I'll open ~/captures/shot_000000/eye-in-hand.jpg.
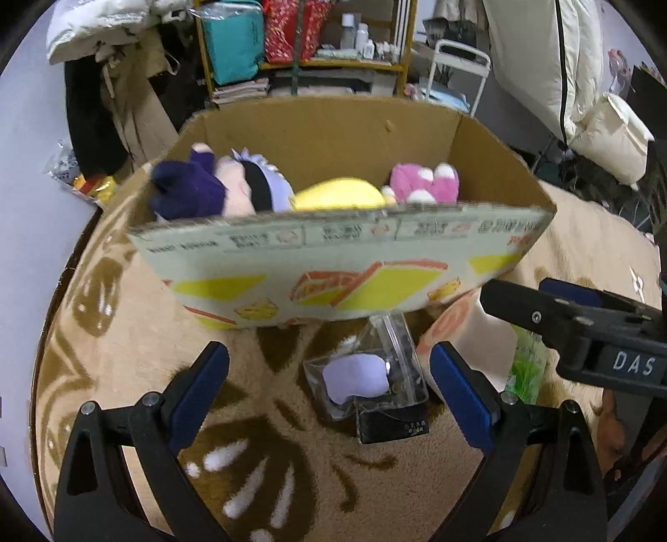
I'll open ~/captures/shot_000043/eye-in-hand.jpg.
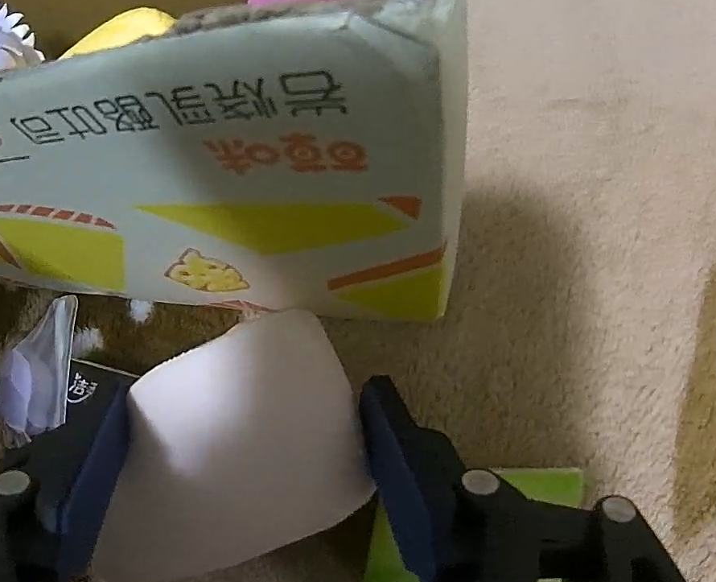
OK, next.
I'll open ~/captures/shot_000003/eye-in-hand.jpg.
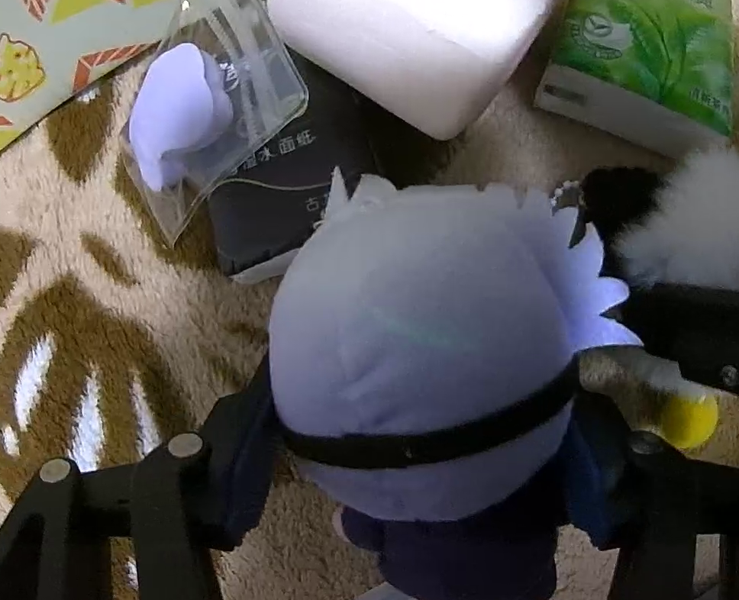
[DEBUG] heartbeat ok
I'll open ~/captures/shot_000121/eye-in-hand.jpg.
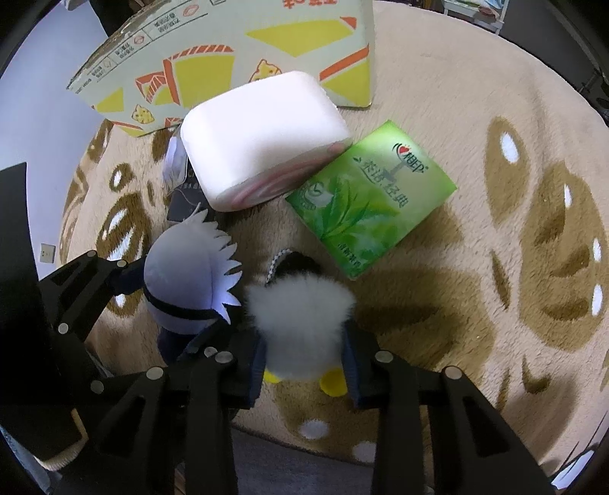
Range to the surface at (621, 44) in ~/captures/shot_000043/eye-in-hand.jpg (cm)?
Approx. 17.9 cm

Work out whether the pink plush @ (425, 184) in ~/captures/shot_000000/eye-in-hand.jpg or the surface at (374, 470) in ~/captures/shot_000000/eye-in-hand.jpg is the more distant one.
The pink plush @ (425, 184) in ~/captures/shot_000000/eye-in-hand.jpg

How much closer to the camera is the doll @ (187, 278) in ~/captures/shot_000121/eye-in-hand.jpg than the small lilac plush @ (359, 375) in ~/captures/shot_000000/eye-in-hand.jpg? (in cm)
3.8 cm

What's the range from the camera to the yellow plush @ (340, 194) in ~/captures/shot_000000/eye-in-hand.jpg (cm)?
Approx. 19.6 cm

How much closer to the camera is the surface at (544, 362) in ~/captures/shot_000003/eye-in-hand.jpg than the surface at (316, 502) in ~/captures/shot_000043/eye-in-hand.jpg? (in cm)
2.3 cm

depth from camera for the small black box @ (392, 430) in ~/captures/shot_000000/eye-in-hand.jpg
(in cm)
Approx. 13.6 cm

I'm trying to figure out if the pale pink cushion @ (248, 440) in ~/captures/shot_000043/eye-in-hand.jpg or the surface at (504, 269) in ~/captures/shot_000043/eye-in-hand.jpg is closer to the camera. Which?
The pale pink cushion @ (248, 440) in ~/captures/shot_000043/eye-in-hand.jpg

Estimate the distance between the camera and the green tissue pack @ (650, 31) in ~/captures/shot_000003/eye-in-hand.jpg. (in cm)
Approx. 8.8 cm

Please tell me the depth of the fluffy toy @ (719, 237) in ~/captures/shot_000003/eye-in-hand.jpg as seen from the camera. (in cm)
Approx. 7.8 cm

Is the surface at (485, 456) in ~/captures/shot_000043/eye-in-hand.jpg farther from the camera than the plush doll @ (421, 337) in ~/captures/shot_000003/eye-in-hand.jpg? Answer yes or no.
Yes

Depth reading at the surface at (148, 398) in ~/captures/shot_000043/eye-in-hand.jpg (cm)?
Approx. 9.8 cm

